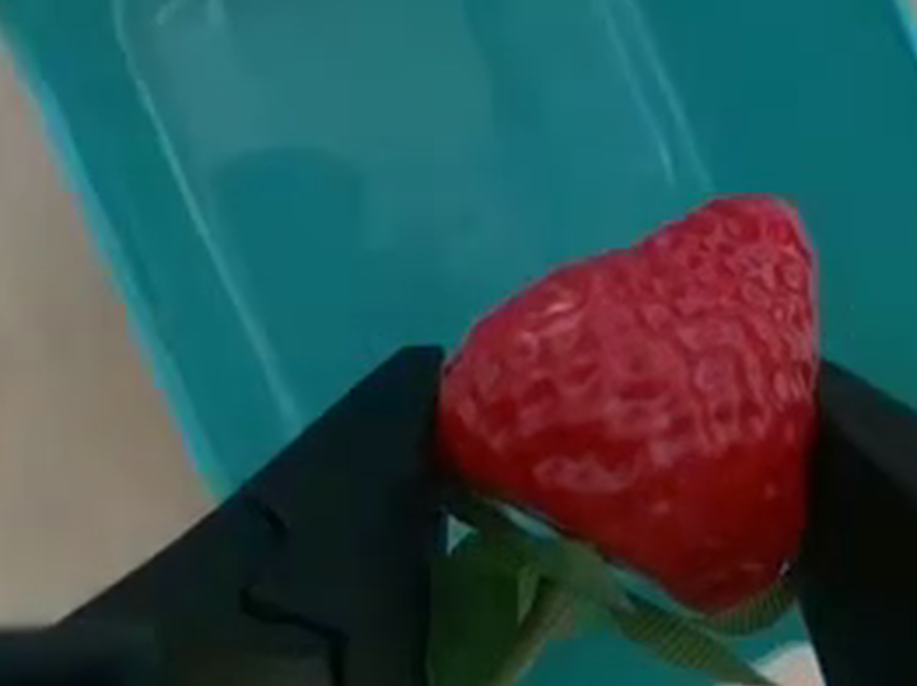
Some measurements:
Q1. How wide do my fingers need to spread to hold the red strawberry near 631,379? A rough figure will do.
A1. 1 in

